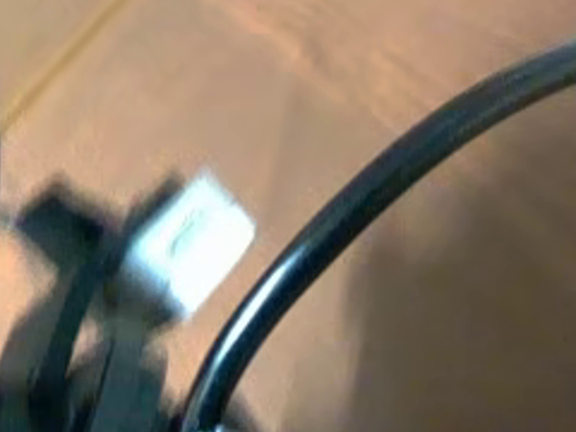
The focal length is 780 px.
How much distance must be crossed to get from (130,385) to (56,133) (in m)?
0.417

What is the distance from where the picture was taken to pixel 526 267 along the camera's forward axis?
0.870 ft

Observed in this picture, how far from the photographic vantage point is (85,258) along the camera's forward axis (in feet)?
0.638

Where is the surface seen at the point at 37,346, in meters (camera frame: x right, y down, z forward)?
(-0.062, 0.032, 0.185)

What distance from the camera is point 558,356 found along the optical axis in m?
0.243

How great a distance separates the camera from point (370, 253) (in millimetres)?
307

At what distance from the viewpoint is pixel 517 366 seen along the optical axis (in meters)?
0.248

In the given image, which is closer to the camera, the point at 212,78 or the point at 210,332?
the point at 210,332

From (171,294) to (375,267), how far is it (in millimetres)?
117

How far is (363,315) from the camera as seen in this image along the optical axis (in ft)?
0.958

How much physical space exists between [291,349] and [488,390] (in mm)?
81

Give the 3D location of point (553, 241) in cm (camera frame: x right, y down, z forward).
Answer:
(8.4, 0.8, 26.5)

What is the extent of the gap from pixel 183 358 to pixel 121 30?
1.022ft

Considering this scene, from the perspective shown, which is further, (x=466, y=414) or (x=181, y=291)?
(x=466, y=414)

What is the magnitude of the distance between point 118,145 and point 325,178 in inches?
6.99

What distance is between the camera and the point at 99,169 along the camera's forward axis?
47.1cm

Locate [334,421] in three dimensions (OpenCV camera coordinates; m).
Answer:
(0.015, 0.071, 0.274)

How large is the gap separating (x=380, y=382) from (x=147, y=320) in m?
0.104

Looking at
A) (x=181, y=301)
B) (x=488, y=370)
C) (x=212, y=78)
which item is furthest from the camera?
(x=212, y=78)

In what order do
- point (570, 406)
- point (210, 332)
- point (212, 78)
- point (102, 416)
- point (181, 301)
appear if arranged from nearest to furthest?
point (102, 416) < point (181, 301) < point (570, 406) < point (210, 332) < point (212, 78)

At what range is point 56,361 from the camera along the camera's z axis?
0.586 feet

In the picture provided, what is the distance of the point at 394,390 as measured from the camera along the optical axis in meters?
0.268

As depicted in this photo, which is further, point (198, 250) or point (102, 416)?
point (198, 250)
